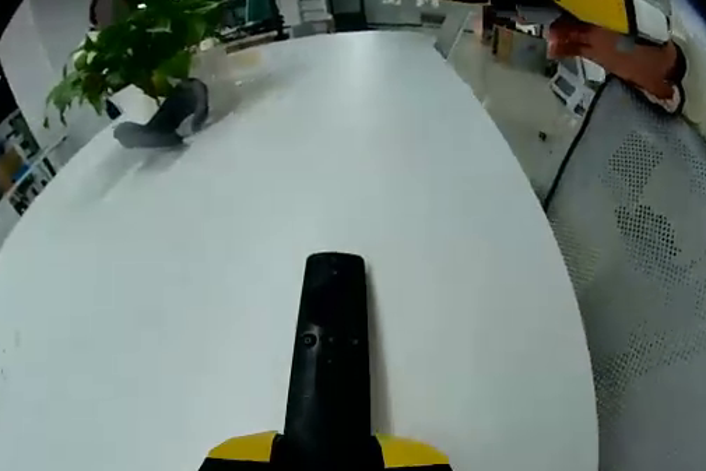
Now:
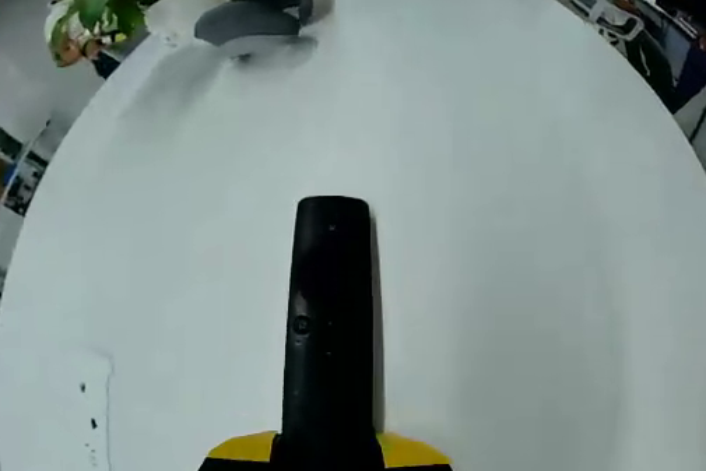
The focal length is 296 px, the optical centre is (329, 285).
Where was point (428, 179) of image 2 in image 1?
[157, 263]
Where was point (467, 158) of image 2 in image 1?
[186, 249]
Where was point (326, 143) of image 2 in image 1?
[134, 233]
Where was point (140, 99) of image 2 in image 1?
[99, 166]
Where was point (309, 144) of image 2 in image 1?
[128, 233]
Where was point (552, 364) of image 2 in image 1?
[159, 397]
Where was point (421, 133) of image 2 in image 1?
[176, 230]
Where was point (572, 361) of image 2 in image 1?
[173, 402]
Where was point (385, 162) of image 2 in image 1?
[146, 250]
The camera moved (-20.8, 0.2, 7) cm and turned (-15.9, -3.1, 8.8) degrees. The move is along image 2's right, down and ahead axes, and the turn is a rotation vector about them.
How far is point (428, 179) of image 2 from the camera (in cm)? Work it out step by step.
Same point in image 1: (157, 263)
Lens distortion: too large to triangulate
Depth ≈ 16.1 cm
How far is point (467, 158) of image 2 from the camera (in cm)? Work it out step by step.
Same point in image 1: (186, 249)
Lens distortion: too large to triangulate
Depth ≈ 15.9 cm
